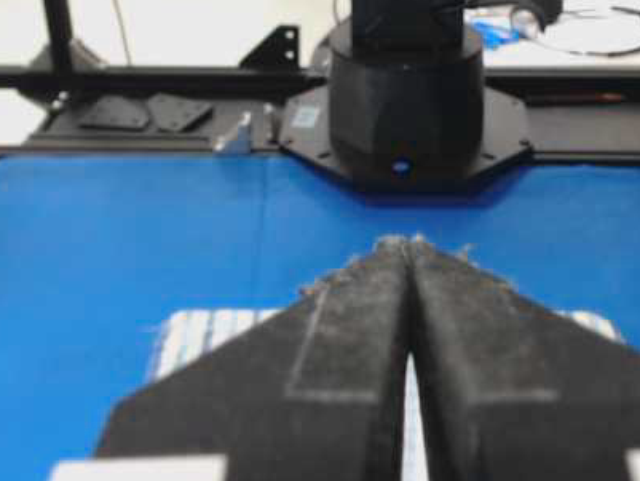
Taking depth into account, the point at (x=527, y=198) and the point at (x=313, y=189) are six inches apart.
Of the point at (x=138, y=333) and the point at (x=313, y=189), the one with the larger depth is the point at (x=313, y=189).
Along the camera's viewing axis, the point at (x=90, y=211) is thirty-one inches out.
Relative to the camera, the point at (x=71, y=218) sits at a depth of thirty inches.
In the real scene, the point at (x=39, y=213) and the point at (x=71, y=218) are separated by one inch, point to point.
